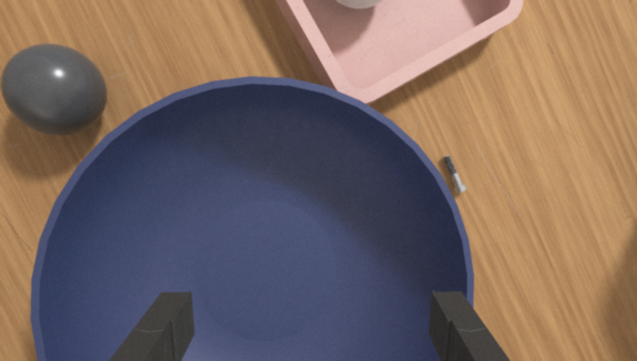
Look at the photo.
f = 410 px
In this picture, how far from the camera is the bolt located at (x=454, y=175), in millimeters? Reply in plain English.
From the lens, the bolt located at (x=454, y=175) is about 221 mm away.

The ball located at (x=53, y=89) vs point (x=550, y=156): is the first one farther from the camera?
no

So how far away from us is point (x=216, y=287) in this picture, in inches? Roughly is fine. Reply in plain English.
Seen from the camera, point (x=216, y=287) lies at a depth of 8 in.

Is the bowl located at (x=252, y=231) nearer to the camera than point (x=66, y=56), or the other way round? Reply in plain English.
In this photo, of point (x=66, y=56) and the bowl located at (x=252, y=231), the one closer to the camera is point (x=66, y=56).

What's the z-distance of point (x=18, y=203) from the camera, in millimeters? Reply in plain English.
Point (x=18, y=203) has a depth from the camera of 200 mm.

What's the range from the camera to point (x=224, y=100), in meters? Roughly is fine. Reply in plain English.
Point (x=224, y=100) is at a depth of 0.17 m.

